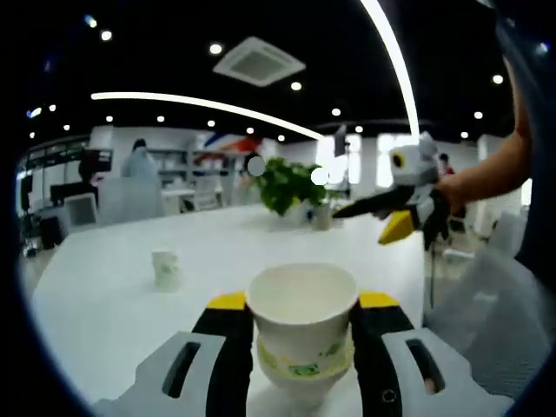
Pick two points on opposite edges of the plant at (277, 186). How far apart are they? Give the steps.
Physical span ≈ 22.9 cm
Edges: (260, 192), (310, 176)
Apparent span = √((310 − 260)² + (192 − 176)²) = 52 px
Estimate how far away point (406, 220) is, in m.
0.173
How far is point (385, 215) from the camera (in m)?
0.305
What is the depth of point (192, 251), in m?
0.479
